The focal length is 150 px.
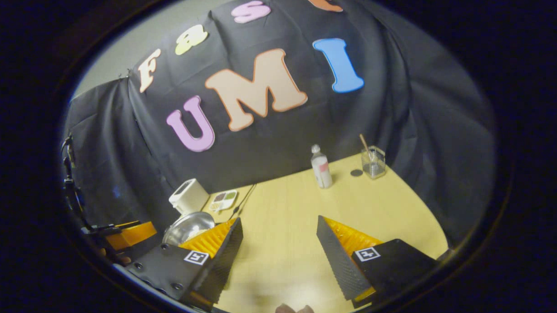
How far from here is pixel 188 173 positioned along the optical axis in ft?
2.458

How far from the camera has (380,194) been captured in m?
0.404

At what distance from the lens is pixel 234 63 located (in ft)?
1.616

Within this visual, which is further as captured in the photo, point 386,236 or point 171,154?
point 171,154

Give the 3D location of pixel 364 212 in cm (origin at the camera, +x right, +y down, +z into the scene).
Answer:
(27.4, 20.0, 37.4)

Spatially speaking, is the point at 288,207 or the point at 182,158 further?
the point at 182,158

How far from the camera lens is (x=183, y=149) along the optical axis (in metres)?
0.679

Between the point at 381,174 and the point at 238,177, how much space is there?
0.691 meters

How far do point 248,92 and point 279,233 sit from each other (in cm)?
62.8

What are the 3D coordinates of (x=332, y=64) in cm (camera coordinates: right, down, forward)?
(22.7, -44.4, 47.0)

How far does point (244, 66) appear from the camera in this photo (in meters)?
0.500

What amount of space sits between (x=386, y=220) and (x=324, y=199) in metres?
0.256

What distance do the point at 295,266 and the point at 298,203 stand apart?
0.288 meters

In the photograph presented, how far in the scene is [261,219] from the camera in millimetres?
524

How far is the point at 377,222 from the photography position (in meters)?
0.318

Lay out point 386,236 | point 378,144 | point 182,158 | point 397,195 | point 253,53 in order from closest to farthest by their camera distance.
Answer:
point 386,236
point 397,195
point 253,53
point 378,144
point 182,158

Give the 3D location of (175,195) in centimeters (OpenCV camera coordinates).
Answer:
(-55.1, 23.2, 61.4)

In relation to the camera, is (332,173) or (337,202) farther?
(332,173)

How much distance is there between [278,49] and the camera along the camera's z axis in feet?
1.489

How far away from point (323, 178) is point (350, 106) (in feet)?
1.236

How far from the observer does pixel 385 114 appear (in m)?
0.548

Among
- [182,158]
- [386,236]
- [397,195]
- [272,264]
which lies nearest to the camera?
[386,236]

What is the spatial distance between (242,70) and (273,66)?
134 mm
